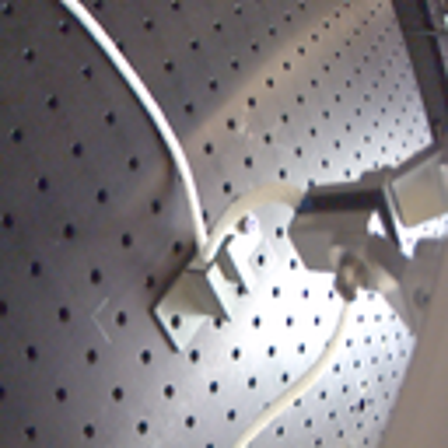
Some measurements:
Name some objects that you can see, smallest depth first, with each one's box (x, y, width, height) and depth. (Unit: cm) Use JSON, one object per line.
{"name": "white cable", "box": [60, 0, 146, 248], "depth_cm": 19.0}
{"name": "metal bracket", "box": [154, 228, 122, 122], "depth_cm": 22.2}

